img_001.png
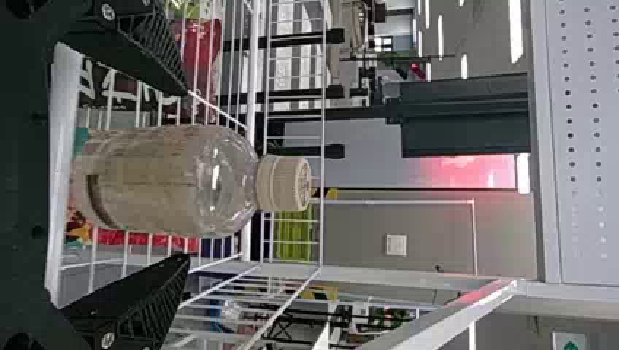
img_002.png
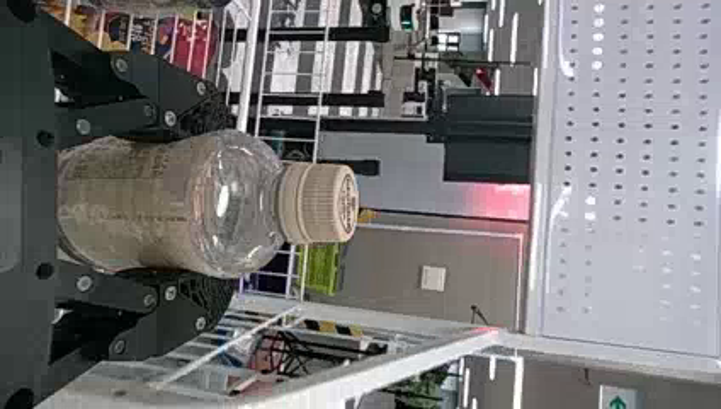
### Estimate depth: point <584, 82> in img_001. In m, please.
Somewhere near 0.345m.

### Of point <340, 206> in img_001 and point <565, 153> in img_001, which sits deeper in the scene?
Point <340, 206> in img_001, by depth.

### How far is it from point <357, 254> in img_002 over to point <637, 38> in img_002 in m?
I get 1.792m.

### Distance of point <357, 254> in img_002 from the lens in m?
Point <357, 254> in img_002 sits about 2.085m away.

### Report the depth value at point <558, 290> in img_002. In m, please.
Point <558, 290> in img_002 sits about 0.376m away.

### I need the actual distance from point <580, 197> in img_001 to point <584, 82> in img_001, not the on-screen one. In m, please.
~0.127m

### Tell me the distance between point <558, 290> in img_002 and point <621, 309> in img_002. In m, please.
My estimate is 0.062m.

